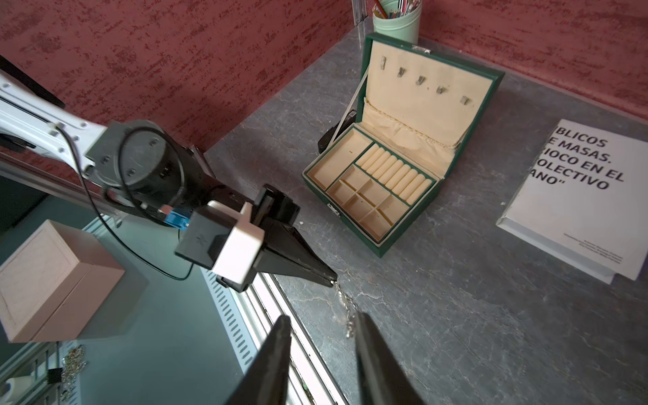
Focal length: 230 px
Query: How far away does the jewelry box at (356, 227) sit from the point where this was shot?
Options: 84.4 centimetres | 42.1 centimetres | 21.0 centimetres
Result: 42.1 centimetres
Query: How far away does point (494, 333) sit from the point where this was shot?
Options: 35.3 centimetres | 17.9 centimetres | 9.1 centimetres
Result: 35.3 centimetres
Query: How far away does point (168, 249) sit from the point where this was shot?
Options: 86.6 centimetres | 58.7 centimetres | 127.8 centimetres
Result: 58.7 centimetres
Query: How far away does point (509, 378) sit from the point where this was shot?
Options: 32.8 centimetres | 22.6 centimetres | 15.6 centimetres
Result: 32.8 centimetres
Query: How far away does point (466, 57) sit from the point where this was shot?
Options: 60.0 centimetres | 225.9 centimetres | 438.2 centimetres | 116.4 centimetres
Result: 60.0 centimetres
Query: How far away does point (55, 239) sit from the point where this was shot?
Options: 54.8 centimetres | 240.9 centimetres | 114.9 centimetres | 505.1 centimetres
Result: 54.8 centimetres
